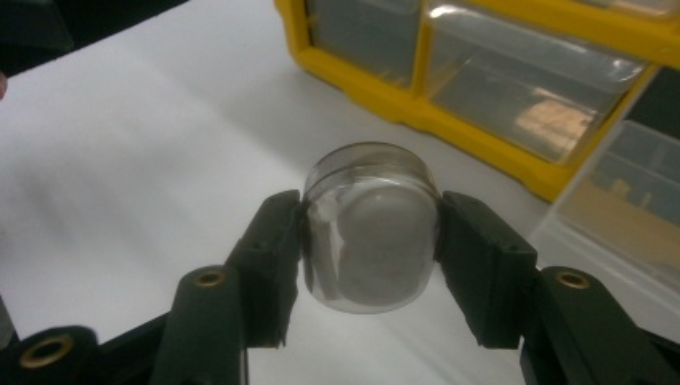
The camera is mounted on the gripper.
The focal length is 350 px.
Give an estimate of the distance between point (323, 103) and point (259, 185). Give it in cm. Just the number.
10.0
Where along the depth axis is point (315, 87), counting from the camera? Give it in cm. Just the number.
32.3
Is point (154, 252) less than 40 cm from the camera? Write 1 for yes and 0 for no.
1
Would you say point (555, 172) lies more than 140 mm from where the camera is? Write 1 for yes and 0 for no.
1
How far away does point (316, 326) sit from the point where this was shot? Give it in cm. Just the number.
19.9
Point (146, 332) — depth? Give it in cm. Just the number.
6.3
